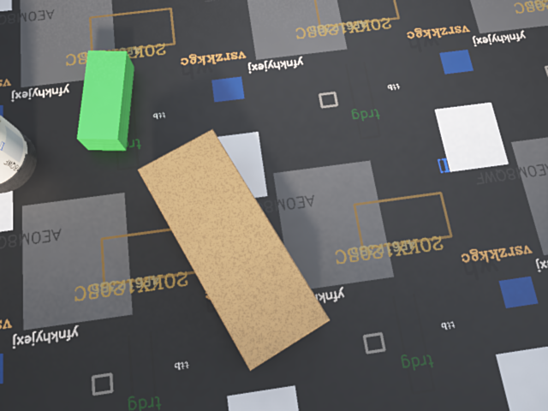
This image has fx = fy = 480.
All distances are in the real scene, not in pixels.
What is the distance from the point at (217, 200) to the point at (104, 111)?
12 centimeters

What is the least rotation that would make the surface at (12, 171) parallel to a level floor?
90°

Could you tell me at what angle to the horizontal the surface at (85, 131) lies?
0°

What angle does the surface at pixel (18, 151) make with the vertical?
0°

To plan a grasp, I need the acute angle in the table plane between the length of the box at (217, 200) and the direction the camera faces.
35°

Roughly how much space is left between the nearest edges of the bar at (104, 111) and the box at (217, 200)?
4 centimeters

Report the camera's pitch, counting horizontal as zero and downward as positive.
75°

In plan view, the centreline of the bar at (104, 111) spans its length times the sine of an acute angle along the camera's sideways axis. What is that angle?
3°

